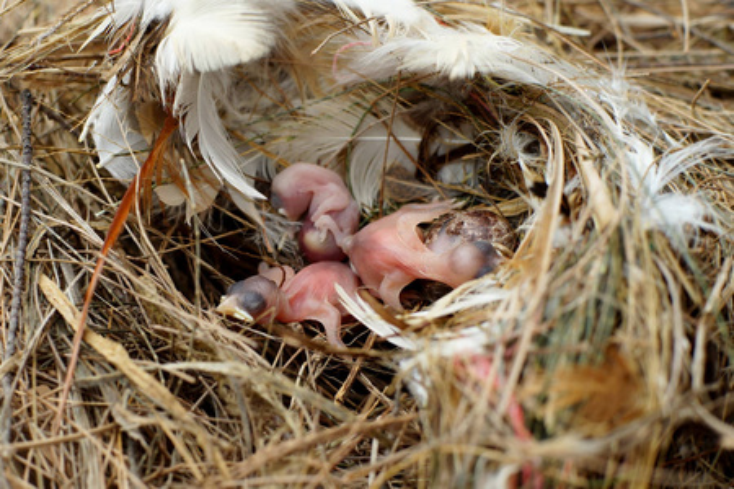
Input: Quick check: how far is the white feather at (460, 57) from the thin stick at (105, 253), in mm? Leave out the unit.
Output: 89
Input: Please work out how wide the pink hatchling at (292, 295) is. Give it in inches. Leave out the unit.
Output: 0.5
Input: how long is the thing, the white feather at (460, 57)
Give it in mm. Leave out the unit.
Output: 48
